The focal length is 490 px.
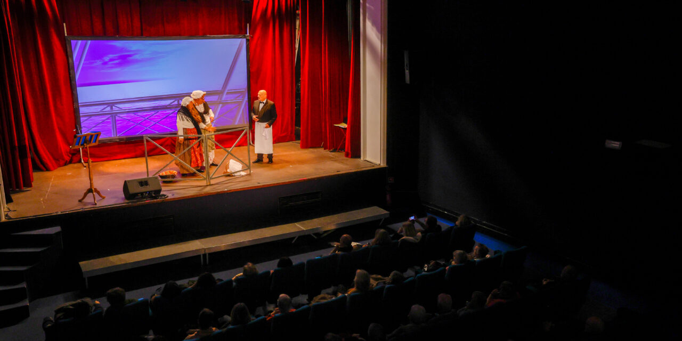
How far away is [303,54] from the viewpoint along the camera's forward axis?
9.86m

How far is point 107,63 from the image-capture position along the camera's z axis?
8.48 metres

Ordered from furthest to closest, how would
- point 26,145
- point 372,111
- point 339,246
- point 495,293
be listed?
point 372,111 → point 26,145 → point 339,246 → point 495,293

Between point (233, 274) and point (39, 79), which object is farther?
point (39, 79)

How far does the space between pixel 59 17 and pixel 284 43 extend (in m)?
3.98

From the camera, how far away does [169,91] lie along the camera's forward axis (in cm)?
907

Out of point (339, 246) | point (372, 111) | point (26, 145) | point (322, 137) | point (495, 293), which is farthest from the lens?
point (322, 137)

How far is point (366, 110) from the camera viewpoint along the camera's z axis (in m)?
8.74

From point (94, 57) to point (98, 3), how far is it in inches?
35.3

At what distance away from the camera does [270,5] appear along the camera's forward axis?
9.73m

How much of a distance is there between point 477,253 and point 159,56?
6.63 m

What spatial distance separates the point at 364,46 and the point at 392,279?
503 centimetres

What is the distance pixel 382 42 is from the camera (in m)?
8.15

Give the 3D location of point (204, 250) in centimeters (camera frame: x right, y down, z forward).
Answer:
(-178, 104, 643)

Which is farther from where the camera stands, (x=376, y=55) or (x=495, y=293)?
(x=376, y=55)

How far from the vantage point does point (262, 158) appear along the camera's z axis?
8859 millimetres

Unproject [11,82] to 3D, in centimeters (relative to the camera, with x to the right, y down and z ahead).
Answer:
(-473, -126, 709)

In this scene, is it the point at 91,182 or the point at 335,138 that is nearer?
the point at 91,182

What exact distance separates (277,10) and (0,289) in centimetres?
682

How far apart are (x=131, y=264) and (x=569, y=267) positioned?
16.1 feet

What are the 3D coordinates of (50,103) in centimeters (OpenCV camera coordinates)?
(-477, -111, 812)

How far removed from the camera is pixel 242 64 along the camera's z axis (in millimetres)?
9680

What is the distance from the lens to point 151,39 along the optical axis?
28.4ft
